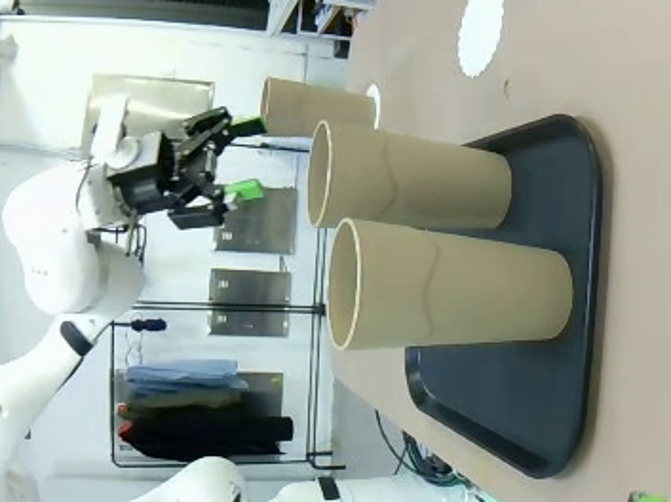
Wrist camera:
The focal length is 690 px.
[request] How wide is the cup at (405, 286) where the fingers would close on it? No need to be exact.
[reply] 71 millimetres.
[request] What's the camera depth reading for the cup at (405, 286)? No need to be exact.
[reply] 420 millimetres.
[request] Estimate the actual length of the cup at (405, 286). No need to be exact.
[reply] 169 millimetres.
